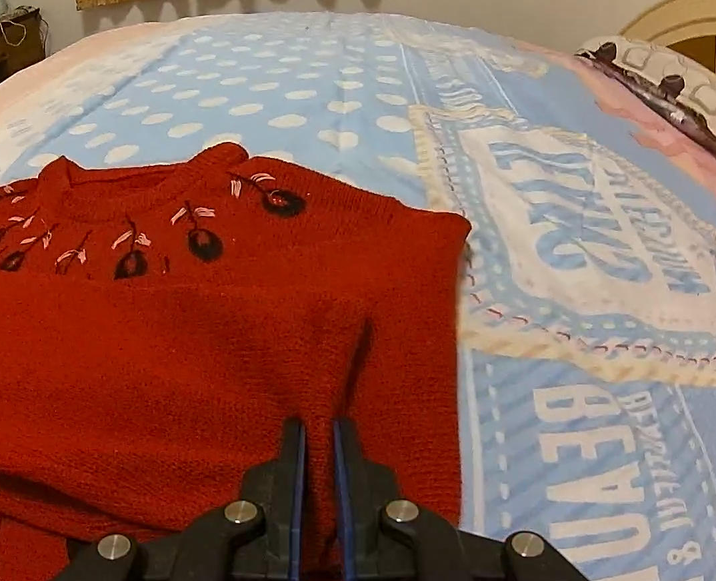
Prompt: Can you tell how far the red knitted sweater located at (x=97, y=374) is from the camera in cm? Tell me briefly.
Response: I'd estimate 12.3 centimetres.

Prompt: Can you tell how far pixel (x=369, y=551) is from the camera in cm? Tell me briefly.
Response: I'd estimate 6.5 centimetres.

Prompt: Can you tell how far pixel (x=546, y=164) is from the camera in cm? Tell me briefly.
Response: I'd estimate 31.2 centimetres.

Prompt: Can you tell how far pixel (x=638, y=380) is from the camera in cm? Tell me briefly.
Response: I'd estimate 16.5 centimetres.

